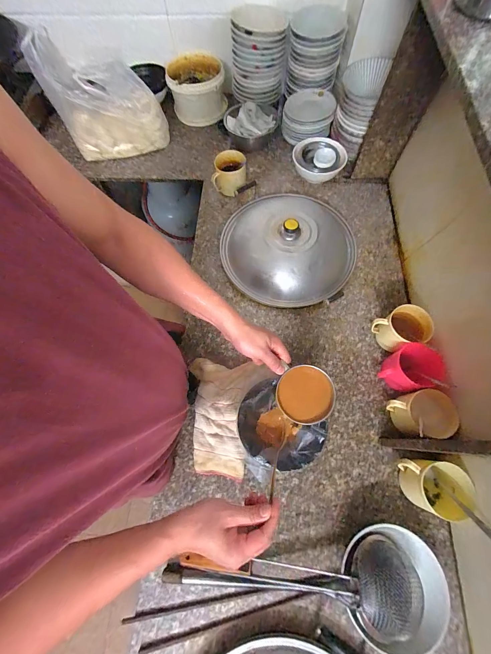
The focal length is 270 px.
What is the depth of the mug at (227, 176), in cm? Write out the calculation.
Edge pixels: (229, 149), (229, 197)
Real size: about 15.6 cm
Size in the image = 197 - 149 = 48 px
Depth = focal length * real size / size in the image = 270 * 15.6 / 48 = 87.8 cm
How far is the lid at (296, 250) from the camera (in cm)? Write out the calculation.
Edge pixels: (219, 250), (356, 250)
Real size: about 39.4 cm
Size in the image = 356 - 219 = 137 px
Depth = focal length * real size / size in the image = 270 * 39.4 / 137 = 77.6 cm
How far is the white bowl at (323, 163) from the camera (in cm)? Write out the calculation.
Edge pixels: (292, 160), (347, 160)
Real size: about 18.7 cm
Size in the image = 347 - 292 = 55 px
Depth = focal length * real size / size in the image = 270 * 18.7 / 55 = 91.8 cm
